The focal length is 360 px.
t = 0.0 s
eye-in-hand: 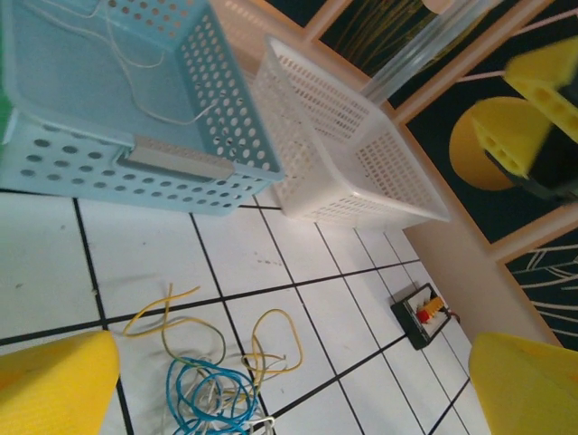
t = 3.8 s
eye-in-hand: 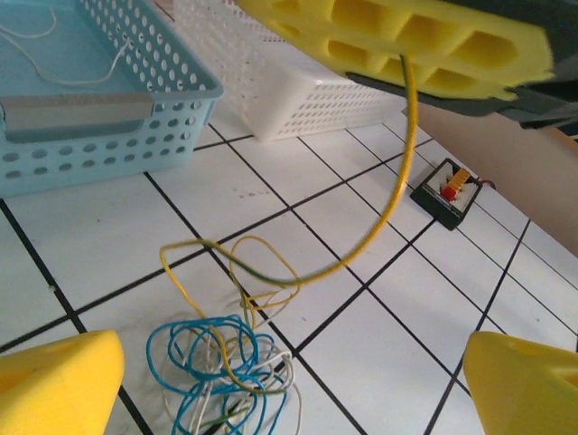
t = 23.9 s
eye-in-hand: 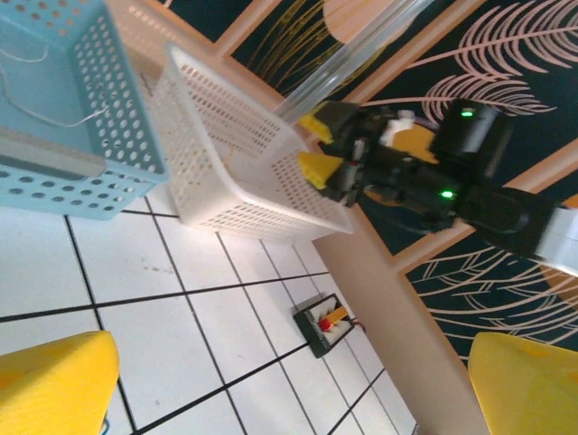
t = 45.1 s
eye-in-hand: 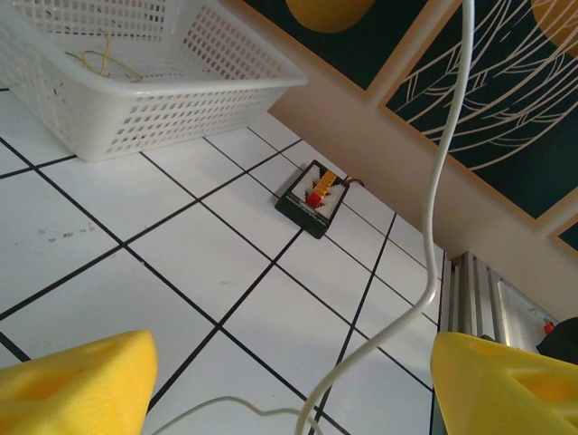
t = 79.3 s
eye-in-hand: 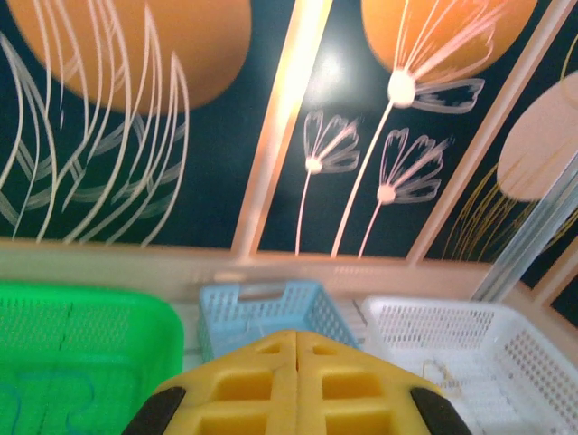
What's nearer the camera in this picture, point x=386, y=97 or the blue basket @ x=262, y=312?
point x=386, y=97
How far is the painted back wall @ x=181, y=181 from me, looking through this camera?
approximately 47.8cm
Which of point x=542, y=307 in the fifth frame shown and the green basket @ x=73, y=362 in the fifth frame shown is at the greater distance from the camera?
point x=542, y=307 in the fifth frame shown
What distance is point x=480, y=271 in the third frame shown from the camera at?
approximately 65.0cm
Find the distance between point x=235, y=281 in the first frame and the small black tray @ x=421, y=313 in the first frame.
approximately 30.7cm
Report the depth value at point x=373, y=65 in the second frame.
approximately 8.0cm
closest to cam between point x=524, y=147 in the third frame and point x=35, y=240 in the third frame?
point x=35, y=240 in the third frame
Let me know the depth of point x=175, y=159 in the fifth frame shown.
approximately 45.9cm
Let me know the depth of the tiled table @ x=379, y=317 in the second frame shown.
approximately 29.9cm
